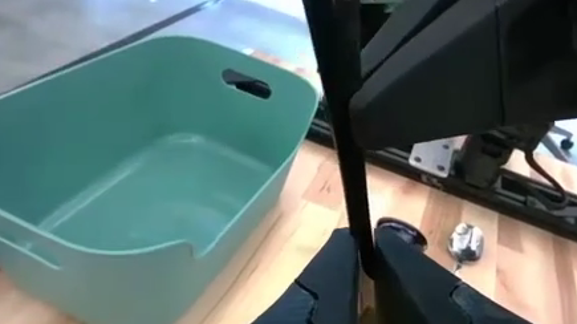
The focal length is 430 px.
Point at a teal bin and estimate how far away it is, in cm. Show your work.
Position in the image: (110, 171)
Opposite edges: (10, 277), (209, 42)
Size in the image = sqrt((209 - 10)^2 + (277 - 42)^2) = 308 px
Physical size ≈ 27.5 cm
Distance from the camera = focal length * physical size / size in the image = 430 * 27.5 / 308 = 38.4 cm
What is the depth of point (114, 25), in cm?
246.7
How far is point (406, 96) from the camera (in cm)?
8.4
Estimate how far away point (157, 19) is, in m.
2.645
